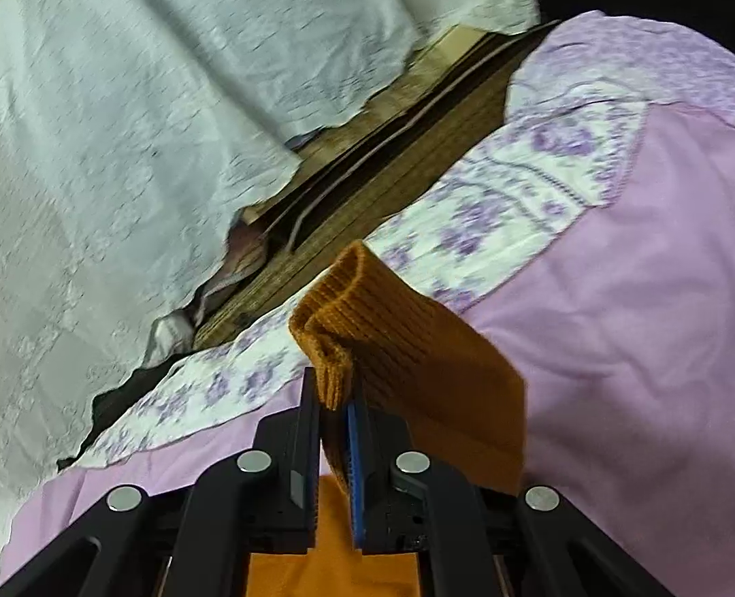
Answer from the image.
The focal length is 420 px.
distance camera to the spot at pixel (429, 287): 310 mm
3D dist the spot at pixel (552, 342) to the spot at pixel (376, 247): 212 mm
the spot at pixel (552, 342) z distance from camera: 229 mm
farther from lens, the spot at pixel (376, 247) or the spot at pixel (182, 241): the spot at pixel (182, 241)
